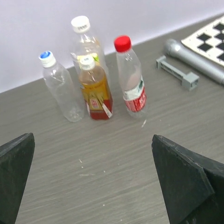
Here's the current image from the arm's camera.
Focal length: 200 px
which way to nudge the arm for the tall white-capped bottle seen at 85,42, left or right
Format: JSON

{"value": "left"}

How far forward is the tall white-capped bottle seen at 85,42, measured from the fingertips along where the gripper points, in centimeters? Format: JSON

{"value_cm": 34.0}

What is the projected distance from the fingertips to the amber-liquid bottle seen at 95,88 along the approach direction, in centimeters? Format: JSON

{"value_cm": 25.5}

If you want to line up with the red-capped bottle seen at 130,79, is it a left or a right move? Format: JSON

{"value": "right"}

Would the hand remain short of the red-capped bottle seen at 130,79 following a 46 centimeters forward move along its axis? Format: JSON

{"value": false}

